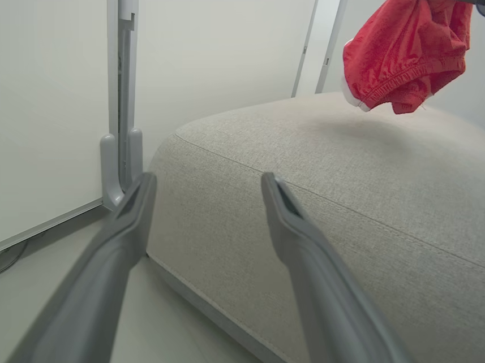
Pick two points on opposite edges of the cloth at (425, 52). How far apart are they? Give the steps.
Actual size ≈ 13.8 cm
Opposite edges: (382, 5), (451, 80)
Apparent size = √((451 − 382)² + (80 − 5)²) = 102 px
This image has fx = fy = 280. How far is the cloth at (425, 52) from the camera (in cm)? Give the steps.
Distance from the camera = focal length × actual size ÷ apparent size = 280 × 13.8 ÷ 102 = 37.9 cm
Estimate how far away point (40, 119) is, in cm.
49.5
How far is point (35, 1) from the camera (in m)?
0.423
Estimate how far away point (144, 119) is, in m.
0.710
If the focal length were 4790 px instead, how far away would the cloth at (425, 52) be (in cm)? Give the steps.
Distance from the camera = focal length × actual size ÷ apparent size = 4790 × 13.8 ÷ 102 = 648.1 cm
